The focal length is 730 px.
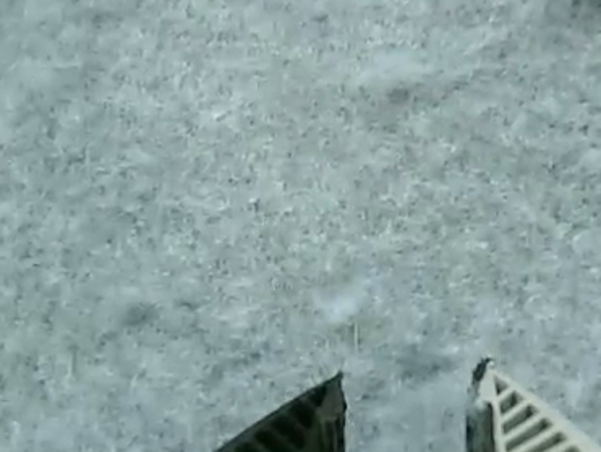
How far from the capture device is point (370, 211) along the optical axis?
0.152m

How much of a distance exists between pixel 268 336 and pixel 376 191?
38 millimetres

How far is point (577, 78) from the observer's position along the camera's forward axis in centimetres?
14.2

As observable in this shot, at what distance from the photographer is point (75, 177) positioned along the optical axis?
0.182 metres

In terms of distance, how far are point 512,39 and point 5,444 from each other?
0.472 feet

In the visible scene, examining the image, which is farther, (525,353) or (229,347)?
(229,347)

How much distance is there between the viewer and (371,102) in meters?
0.157

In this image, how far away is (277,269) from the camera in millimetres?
158

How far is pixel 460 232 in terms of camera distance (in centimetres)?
14.4

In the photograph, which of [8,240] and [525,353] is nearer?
[525,353]

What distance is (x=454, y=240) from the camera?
144 millimetres

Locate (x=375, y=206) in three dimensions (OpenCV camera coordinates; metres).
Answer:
(0.015, -0.004, 0.152)

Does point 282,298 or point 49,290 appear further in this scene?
point 49,290

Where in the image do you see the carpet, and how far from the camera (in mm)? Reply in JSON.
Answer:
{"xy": [110, 143], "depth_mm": 180}

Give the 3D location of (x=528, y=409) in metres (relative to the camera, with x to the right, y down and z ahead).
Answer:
(0.036, 0.029, 0.110)

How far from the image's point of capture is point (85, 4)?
0.191 meters

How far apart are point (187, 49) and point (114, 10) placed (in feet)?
0.077

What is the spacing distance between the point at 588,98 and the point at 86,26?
0.120 metres
